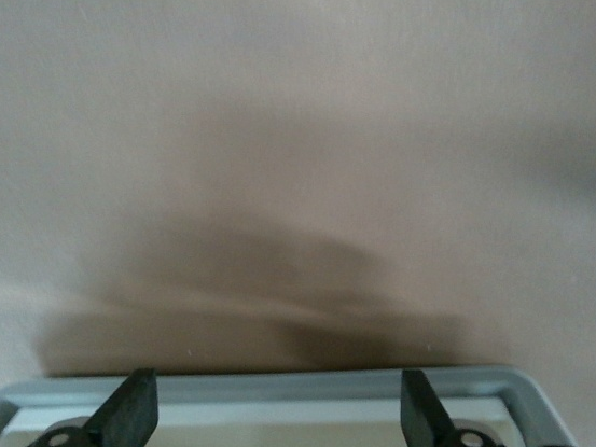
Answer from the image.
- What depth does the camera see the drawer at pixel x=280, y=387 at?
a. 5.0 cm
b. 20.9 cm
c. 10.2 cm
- b. 20.9 cm
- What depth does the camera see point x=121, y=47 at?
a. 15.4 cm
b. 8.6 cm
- a. 15.4 cm
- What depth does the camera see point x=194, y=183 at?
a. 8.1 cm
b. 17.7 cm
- b. 17.7 cm
